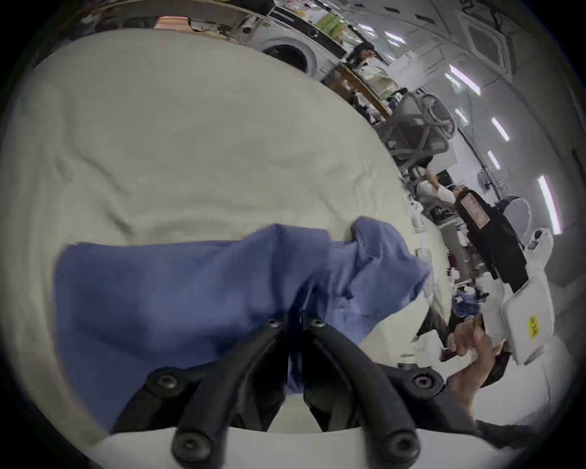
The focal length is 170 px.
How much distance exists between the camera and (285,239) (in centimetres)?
14.2

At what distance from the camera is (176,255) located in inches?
3.92

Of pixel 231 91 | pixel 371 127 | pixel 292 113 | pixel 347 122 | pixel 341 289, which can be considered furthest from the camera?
pixel 371 127

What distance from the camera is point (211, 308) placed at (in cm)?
10.0

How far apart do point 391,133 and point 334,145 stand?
1.17 m

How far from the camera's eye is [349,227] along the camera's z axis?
247mm

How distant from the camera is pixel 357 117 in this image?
0.74m

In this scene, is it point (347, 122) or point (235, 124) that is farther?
point (347, 122)

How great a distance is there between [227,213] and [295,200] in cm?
8.4

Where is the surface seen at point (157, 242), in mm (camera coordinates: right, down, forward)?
(-92, 5, 95)

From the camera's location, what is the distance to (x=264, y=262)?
4.98 inches

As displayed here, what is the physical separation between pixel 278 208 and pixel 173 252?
107 millimetres

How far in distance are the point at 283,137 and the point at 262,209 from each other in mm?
139

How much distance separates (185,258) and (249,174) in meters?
0.10

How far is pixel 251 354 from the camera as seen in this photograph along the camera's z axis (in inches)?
2.48

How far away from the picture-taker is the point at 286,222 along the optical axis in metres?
0.17

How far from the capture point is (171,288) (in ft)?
0.29

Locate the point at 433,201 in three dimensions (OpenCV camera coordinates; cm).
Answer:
(161.2, -38.5, 155.2)

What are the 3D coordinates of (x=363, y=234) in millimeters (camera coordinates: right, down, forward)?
(95, 0, 222)

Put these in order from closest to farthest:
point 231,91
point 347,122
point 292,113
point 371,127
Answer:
point 231,91 → point 292,113 → point 347,122 → point 371,127

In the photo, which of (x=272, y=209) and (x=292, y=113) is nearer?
(x=272, y=209)

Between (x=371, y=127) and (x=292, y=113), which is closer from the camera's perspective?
(x=292, y=113)

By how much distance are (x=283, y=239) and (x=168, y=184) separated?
106 mm
